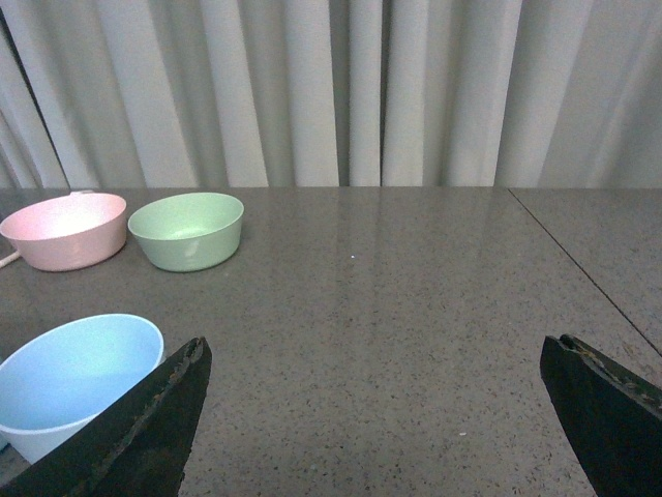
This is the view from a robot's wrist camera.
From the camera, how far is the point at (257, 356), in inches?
Roughly 12.5 inches
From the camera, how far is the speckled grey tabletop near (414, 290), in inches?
Roughly 15.4 inches
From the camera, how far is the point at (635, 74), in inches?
Roughly 22.4 inches
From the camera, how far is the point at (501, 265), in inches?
Roughly 16.8 inches
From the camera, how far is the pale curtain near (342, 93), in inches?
Roughly 23.0 inches
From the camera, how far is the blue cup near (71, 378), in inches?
Roughly 9.3 inches
